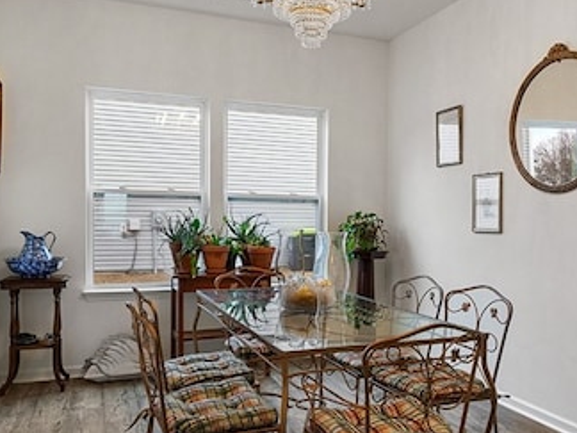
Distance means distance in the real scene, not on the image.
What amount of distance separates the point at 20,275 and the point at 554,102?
11.5ft

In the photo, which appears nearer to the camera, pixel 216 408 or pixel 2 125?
pixel 216 408

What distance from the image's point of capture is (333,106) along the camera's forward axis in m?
5.11

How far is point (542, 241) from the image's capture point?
11.3 ft

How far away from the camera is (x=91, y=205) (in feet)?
15.0

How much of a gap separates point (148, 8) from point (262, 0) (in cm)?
214

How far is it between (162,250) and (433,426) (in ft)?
10.2

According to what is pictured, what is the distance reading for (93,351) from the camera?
452 centimetres

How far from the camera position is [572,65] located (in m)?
3.17

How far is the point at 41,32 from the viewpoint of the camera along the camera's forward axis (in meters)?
4.36

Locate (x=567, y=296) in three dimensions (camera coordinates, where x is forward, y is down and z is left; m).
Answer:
(3.25, 0.44, -1.56)

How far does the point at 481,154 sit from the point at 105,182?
2764 mm

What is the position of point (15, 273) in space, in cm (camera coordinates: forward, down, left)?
(411, 37, 179)

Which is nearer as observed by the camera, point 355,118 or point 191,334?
point 191,334

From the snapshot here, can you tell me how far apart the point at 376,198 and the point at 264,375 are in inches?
72.4

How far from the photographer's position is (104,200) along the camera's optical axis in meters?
4.62

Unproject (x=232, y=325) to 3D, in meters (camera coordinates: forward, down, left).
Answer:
(2.56, 0.45, 0.23)

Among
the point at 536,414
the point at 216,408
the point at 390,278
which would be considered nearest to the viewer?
the point at 216,408

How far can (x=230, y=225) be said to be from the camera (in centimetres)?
474

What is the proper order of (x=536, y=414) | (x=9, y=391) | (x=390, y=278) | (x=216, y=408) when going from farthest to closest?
(x=390, y=278), (x=9, y=391), (x=536, y=414), (x=216, y=408)

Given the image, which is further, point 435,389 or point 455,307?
point 455,307

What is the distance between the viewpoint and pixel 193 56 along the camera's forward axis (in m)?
4.71

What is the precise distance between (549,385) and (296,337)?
1.94 meters
